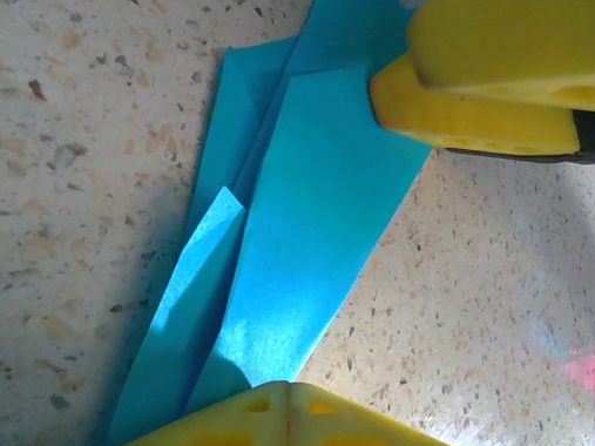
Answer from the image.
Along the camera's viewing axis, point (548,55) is 7.5 centimeters out.
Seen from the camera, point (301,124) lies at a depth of 11.2 centimeters.
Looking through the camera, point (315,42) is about 12.5 centimeters away.
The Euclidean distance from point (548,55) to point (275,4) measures 7.1 centimeters.
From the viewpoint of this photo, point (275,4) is 12.0 centimeters away.
